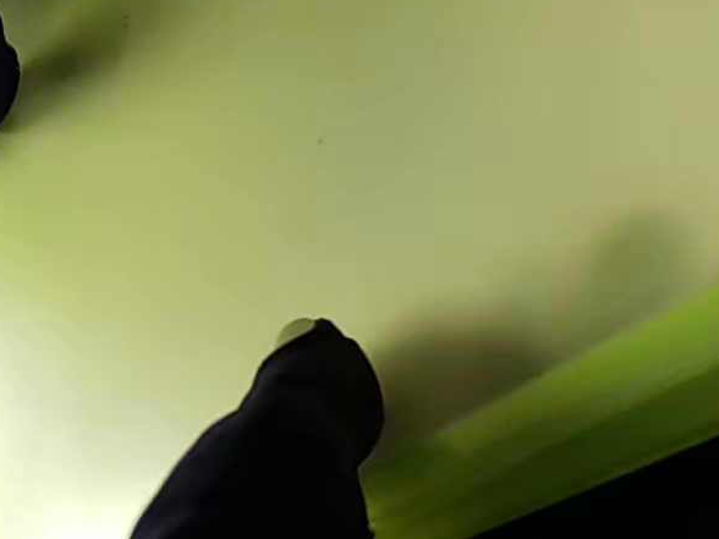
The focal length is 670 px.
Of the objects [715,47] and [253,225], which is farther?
[253,225]

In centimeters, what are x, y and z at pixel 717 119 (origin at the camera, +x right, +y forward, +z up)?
(6.3, 11.6, 2.6)

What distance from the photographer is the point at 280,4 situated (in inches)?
7.24

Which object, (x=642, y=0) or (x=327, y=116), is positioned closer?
(x=642, y=0)

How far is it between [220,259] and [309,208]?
0.026 m

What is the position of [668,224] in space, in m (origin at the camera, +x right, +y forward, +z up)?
(0.054, 0.115, 0.008)

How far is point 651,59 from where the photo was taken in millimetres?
126

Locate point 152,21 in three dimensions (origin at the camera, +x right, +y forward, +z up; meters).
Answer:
(-0.057, 0.203, 0.068)

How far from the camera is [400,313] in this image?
0.455ft

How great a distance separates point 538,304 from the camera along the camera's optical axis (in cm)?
12.3

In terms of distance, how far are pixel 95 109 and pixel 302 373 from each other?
0.132 m

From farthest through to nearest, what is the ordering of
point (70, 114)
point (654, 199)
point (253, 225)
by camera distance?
point (70, 114)
point (253, 225)
point (654, 199)

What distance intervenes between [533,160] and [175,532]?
0.316 feet

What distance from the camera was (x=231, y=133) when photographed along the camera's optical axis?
0.586 feet

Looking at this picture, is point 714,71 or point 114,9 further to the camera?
point 114,9

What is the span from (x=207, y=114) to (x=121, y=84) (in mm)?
34

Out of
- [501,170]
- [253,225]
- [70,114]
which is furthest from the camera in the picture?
[70,114]

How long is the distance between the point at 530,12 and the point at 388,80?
0.114 ft

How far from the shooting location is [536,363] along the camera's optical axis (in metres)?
0.119

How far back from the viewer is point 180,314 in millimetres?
167

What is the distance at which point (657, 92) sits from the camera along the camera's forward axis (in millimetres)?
124

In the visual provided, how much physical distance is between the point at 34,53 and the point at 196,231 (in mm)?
100

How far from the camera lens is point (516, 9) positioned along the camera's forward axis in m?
0.148
